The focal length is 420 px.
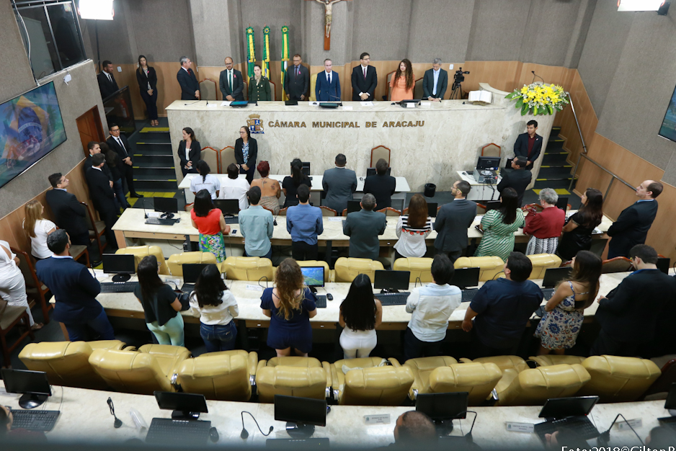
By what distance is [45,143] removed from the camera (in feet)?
20.2

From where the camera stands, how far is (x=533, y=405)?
3.39 m

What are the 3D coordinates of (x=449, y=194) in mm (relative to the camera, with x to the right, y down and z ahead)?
(2401, -677, 9088)

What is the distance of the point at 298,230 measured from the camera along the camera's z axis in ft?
17.0

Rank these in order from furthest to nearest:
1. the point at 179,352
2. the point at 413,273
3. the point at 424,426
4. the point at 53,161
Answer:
the point at 53,161
the point at 413,273
the point at 179,352
the point at 424,426

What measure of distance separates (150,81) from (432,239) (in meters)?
7.79

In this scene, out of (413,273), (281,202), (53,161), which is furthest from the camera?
(281,202)

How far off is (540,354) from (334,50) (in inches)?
328

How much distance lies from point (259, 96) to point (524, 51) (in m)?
7.03

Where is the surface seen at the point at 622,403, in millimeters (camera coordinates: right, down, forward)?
(2252, 1411, 3341)

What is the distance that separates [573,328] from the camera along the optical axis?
3946mm

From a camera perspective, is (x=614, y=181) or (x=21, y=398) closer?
(x=21, y=398)

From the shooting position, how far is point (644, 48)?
296 inches

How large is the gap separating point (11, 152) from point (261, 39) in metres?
6.85

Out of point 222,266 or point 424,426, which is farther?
point 222,266

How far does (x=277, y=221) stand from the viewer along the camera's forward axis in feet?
20.7

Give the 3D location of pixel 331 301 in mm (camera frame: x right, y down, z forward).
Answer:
(-63, 805, 4508)

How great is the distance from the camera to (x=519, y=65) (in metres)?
11.2

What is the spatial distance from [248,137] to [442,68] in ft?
19.5

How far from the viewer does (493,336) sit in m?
3.83

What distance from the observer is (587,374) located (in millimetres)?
3218

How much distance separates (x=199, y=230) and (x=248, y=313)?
4.57 feet

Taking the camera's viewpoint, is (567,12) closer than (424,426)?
No
